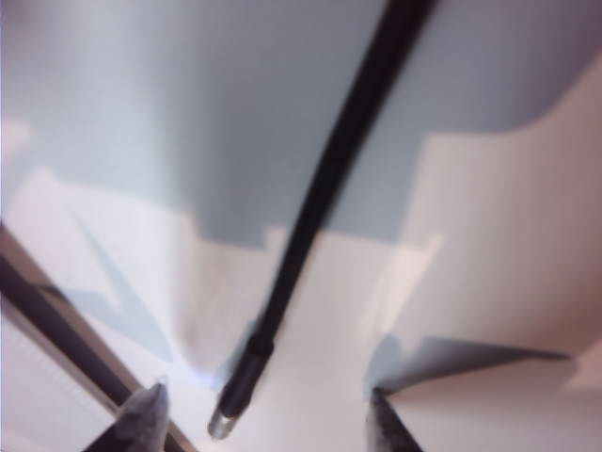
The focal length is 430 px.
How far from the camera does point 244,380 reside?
0.093 metres

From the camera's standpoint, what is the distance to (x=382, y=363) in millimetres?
93

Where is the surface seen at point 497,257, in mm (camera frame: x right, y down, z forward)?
(28, 5, 64)

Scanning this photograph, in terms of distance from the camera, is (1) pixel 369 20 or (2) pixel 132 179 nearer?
(1) pixel 369 20

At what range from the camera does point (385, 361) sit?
9.2 cm

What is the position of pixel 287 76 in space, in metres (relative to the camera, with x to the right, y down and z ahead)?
(-0.002, -0.016, 0.048)

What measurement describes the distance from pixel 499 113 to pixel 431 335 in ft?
0.158

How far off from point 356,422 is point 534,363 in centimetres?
5.5

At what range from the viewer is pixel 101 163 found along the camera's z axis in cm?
6.2

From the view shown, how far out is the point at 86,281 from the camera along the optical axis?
86 millimetres

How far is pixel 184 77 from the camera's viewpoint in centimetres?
5.0

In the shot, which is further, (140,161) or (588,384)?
(588,384)

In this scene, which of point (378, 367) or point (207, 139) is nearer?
point (207, 139)

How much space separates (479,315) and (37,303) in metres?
0.090

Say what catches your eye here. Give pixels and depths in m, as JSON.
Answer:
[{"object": "white desk", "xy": [489, 283], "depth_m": 0.068}]

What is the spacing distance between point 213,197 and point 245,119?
1.5cm

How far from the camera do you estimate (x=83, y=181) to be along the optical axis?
0.065 m

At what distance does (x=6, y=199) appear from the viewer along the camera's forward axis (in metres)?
0.071
